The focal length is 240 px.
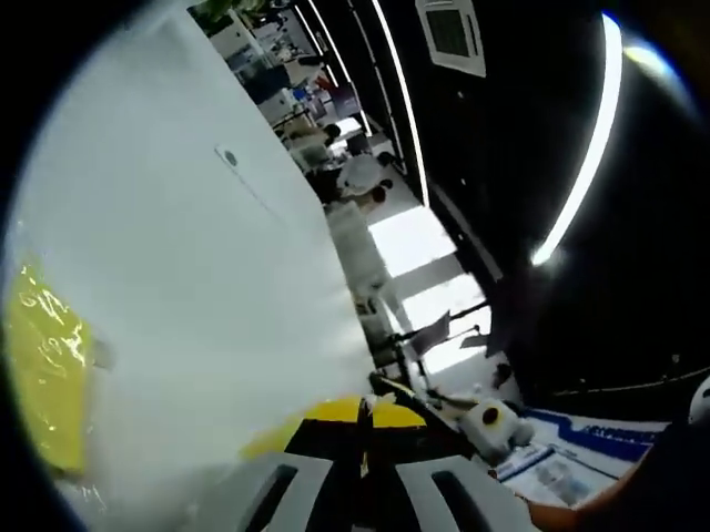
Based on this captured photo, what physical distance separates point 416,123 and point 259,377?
4425 mm

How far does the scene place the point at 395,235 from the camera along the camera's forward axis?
482.4 centimetres

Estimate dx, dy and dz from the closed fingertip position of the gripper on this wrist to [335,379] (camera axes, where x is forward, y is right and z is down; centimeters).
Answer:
(31.8, -5.9, 13.5)

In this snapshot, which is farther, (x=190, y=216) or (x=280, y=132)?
(x=280, y=132)

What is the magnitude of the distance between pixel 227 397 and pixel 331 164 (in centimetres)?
271.3

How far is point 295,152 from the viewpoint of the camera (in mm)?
2067

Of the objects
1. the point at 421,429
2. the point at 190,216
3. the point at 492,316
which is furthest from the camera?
the point at 492,316

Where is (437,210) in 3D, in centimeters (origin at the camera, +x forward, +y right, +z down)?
(471.8, 152.8, -165.4)

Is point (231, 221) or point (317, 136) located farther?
point (317, 136)

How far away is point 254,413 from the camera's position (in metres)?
0.200

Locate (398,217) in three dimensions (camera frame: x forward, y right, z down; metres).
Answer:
(4.944, 0.701, -1.504)

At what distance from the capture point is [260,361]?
253mm

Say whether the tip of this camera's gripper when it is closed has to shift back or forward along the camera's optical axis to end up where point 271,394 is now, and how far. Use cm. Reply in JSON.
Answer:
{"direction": "forward", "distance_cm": 11.9}

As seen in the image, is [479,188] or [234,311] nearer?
[234,311]

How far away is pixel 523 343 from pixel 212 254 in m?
4.111

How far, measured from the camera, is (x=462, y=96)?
6.596 ft

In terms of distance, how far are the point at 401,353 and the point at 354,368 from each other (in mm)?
322

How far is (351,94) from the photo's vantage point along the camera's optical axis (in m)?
2.213

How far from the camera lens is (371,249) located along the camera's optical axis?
3.919 feet

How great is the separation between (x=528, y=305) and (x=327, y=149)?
92.26 inches

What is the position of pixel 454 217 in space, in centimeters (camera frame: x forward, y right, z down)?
(396.6, 160.2, -126.3)

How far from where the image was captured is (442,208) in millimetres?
4531

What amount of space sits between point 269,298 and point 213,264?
11.5 cm

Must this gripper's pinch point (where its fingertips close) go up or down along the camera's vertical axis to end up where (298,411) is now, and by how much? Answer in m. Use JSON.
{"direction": "down", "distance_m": 0.118}

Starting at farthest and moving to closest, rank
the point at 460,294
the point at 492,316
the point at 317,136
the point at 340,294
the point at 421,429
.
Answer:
the point at 460,294 > the point at 317,136 > the point at 492,316 > the point at 340,294 > the point at 421,429

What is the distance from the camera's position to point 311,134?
2.067 m

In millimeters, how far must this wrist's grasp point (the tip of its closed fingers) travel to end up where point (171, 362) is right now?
155
